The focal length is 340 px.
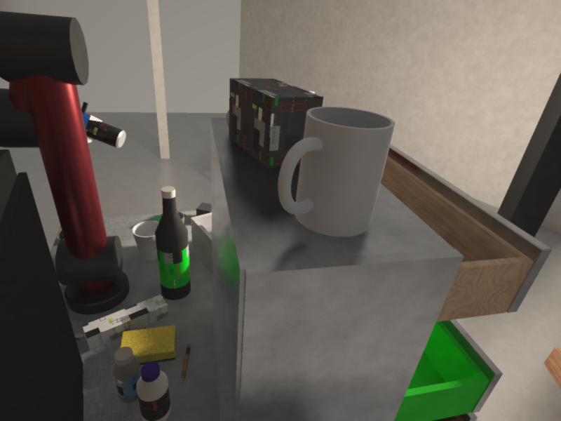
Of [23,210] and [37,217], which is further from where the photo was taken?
[37,217]

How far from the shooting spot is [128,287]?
0.888 meters

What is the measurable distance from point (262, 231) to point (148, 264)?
2.680ft

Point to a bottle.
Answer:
[126, 374]

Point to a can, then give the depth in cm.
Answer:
(105, 133), 93.1 cm

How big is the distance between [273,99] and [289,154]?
0.149m

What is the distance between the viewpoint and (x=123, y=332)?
2.450 feet

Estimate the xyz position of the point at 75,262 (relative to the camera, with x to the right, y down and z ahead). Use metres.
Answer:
(-0.462, 0.116, 0.769)

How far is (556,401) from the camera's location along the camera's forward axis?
1.426m

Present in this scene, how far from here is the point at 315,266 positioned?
0.252m

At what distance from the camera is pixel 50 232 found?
2.150m

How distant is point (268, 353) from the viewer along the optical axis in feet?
0.936

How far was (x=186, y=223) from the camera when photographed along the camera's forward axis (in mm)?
1213

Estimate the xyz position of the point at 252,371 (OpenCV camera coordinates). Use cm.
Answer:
(-2.4, 13.7, 29.1)

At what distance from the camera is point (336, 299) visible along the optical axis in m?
0.271

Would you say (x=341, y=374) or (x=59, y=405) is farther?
(x=59, y=405)

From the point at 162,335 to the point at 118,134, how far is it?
1.803ft

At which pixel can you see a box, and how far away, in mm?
(124, 321), 764 mm

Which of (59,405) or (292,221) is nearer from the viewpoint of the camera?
(292,221)

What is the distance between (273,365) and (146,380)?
1.250 feet
